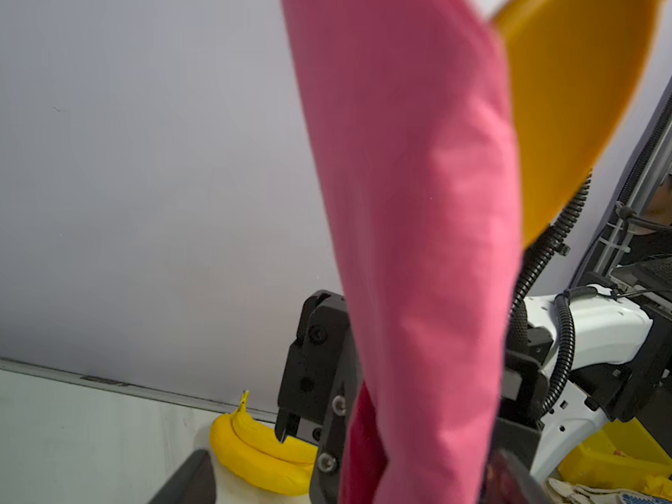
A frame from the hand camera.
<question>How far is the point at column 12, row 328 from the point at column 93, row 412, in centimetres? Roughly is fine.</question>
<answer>about 22 cm</answer>
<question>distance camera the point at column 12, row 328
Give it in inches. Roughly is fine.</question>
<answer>about 29 in</answer>
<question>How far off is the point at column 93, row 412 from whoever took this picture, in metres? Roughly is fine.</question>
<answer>about 0.65 m</answer>
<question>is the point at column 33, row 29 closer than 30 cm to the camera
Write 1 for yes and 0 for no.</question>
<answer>0</answer>
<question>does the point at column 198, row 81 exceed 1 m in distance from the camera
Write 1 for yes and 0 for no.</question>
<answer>0</answer>
